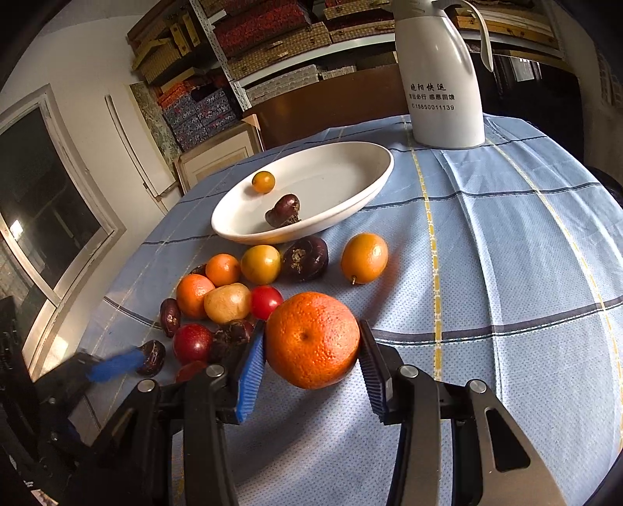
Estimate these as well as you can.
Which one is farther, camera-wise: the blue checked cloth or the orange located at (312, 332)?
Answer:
The blue checked cloth is the more distant one.
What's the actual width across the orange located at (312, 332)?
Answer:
Around 1.7 in, I'd say.
